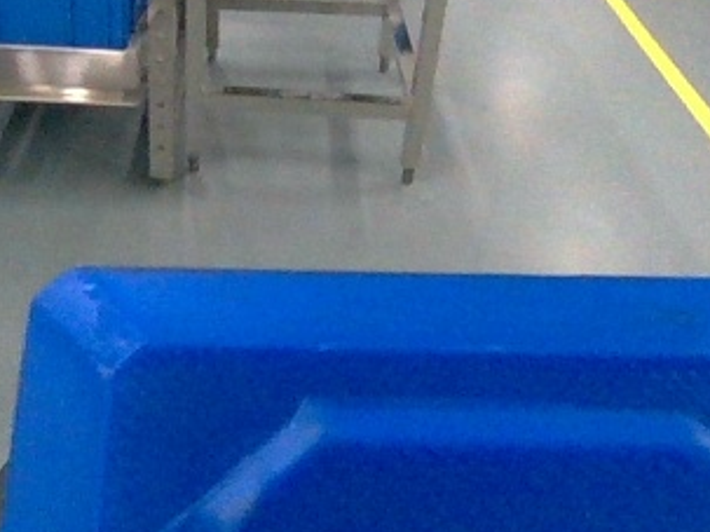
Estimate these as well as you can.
Query: Find the depth of the spot at (174, 73).
Result: ~183.1 cm.
Query: Find the depth of the spot at (94, 366).
Result: ~7.0 cm.
Query: Find the depth of the spot at (305, 287).
Result: ~7.5 cm.
Query: Find the depth of the spot at (415, 371).
Result: ~7.1 cm.
